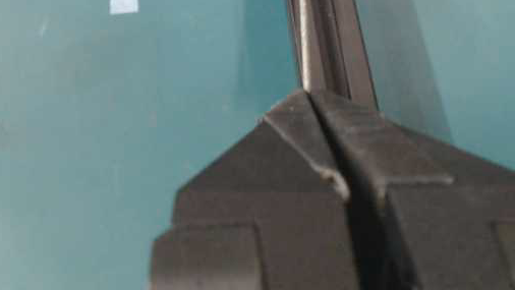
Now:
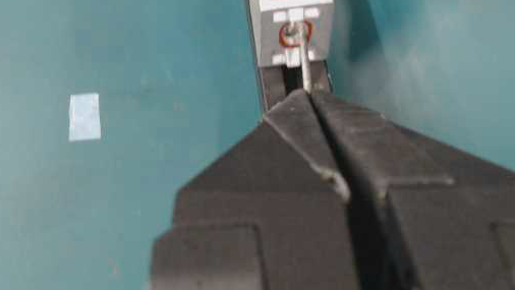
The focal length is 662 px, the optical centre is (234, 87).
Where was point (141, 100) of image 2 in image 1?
out of view
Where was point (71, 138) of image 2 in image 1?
[112, 12]
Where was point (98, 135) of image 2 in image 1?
[136, 9]
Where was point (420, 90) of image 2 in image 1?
out of view
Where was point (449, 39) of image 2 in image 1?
out of view
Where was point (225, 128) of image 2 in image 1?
[249, 1]
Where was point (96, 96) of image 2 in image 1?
out of view
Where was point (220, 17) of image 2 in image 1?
out of view
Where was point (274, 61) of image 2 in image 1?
out of view
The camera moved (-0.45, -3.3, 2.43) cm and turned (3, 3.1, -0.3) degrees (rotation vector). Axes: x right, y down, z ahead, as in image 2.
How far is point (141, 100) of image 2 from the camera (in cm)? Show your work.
In image 1: out of view, so can't triangulate
Depth: about 23.0 cm
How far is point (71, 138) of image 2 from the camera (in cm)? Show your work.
In image 1: (112, 12)
Lens distortion: small
With the camera's turn undone = (112, 12) rotated by (-3, -3.1, 0.3) degrees = (76, 46)
Disparity in y = 46 - 138 = -92 px
Pixels from centre = 46 - 87 = -41 px
Depth = (focal length * move down - pixels from centre * move ahead) / disparity = (662 * (-3.3) - (-41) * 2.43) / (-92) = (-2184.6 - (-99.63)) / (-92) = -2084.97 / (-92) = 22.7 cm
